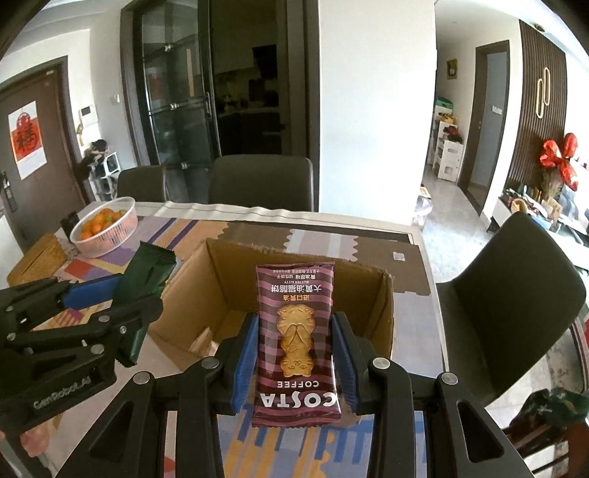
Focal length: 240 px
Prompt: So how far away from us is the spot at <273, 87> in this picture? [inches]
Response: 111.4 in

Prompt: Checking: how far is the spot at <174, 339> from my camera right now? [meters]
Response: 0.237 m

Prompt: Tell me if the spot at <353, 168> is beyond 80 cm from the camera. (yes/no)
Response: yes

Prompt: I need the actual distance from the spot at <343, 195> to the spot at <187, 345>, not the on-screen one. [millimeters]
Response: 1258 mm

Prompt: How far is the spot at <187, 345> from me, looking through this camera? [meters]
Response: 0.262 m

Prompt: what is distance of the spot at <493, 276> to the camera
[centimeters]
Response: 48.9 cm

